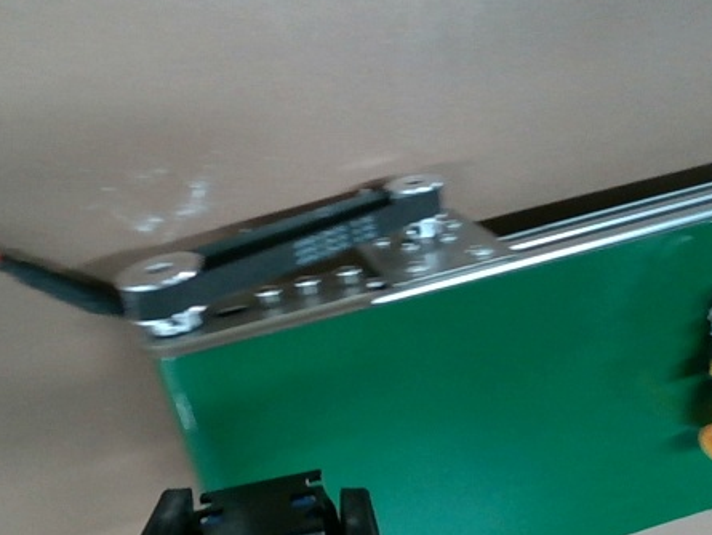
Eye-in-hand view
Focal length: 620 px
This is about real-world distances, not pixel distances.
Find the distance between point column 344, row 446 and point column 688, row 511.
Approx. 17.3 centimeters.
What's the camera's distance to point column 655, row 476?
Approx. 28.0 centimeters.
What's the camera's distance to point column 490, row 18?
Approx. 26.3 centimeters.
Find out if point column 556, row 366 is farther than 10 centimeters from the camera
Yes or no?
Yes.
